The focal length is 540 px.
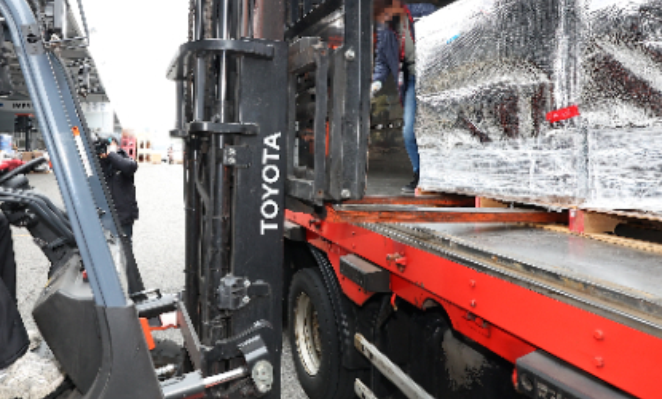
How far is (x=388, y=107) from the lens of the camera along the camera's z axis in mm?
7935

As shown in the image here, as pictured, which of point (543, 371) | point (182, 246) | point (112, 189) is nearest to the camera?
point (543, 371)

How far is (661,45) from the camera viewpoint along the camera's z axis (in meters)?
2.04

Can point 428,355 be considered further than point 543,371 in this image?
Yes

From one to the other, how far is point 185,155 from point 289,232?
1030 millimetres

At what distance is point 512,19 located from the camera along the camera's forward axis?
2664 millimetres

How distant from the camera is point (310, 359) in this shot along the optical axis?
3379mm

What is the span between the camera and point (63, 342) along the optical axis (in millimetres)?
1773

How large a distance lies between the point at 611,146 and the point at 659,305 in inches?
44.3

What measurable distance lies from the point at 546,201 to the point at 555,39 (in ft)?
2.35

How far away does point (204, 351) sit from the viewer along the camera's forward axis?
200 cm

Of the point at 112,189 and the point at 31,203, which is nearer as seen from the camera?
the point at 31,203

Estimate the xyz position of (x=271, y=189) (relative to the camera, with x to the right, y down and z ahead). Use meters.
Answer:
(-0.23, -0.04, 2.03)

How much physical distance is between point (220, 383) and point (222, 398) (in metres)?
0.06

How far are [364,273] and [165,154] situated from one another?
97.9 ft

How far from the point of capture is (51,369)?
1914 millimetres

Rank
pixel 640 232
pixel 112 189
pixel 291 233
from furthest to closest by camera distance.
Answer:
pixel 112 189, pixel 291 233, pixel 640 232

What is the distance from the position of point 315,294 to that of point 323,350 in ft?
1.02

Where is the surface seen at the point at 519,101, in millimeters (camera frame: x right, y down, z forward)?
(858, -461, 2676)

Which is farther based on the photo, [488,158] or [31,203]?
[488,158]

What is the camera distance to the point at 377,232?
2.46 metres

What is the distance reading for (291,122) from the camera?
8.24 feet

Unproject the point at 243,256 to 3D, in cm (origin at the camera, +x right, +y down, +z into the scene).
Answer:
(-33, 21, 200)
